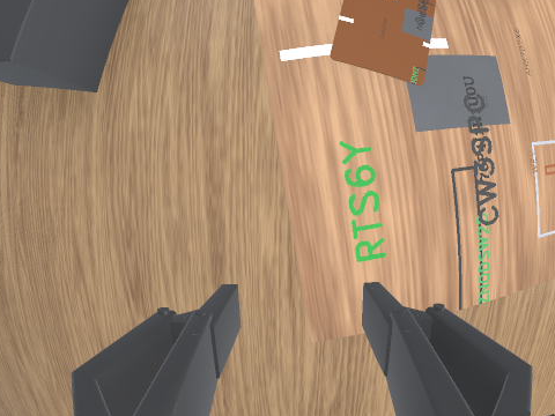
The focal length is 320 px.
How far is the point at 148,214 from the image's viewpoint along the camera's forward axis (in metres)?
0.172

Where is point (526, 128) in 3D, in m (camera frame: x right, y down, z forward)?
(0.154, -0.051, 0.152)

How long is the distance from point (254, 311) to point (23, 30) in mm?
186

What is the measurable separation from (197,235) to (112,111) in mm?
90

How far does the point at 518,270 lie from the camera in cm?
16.2

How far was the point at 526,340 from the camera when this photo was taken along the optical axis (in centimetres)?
16.8

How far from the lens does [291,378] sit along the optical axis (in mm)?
178

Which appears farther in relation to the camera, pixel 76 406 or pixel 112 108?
pixel 112 108

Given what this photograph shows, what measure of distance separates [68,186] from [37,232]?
4.6 centimetres

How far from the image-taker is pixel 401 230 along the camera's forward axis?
0.537 feet

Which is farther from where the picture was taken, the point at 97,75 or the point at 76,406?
the point at 97,75

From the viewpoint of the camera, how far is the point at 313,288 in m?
0.169

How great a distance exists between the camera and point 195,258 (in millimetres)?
173

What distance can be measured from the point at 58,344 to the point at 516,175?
13.27 inches

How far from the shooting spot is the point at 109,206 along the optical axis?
17.3cm

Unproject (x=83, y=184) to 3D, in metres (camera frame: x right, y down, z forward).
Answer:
(-0.120, -0.015, 0.172)
